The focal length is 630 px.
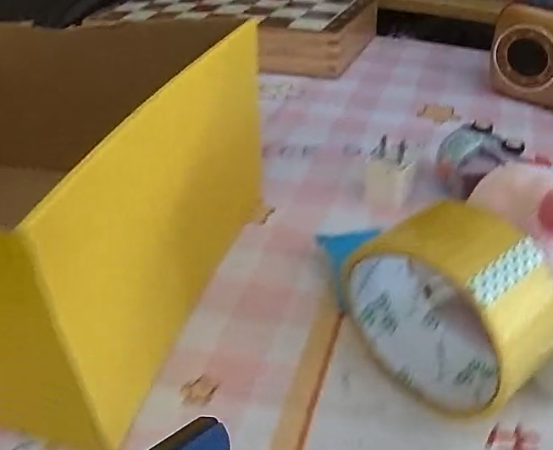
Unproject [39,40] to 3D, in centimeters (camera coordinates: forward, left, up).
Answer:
(40.1, 16.7, 12.5)

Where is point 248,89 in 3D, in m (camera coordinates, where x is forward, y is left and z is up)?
(0.360, 0.018, 0.077)

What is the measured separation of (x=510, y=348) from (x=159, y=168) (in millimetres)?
164

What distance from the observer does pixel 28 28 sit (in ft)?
1.31

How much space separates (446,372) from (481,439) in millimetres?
38

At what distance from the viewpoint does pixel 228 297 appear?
13.34 inches

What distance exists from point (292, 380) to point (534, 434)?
0.11 metres

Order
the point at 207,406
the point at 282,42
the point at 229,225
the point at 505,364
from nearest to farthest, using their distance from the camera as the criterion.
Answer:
the point at 505,364 < the point at 207,406 < the point at 229,225 < the point at 282,42

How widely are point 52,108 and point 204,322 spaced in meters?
0.21

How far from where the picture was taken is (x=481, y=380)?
0.27m

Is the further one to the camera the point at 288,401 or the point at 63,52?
the point at 63,52

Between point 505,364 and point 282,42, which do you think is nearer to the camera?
point 505,364

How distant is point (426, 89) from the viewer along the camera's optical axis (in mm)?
558

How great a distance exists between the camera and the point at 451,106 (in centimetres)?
52.7

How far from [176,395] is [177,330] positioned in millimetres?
39

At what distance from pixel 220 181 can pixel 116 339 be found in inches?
4.82

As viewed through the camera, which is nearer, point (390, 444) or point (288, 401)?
point (390, 444)

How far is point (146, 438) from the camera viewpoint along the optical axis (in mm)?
266

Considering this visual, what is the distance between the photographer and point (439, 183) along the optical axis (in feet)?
1.39

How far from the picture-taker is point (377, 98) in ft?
1.78

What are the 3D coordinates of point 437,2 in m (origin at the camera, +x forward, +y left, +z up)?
(0.669, -0.172, 0.254)

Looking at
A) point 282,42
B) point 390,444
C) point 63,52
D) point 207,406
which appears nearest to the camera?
point 390,444

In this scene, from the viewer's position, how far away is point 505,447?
0.25 meters
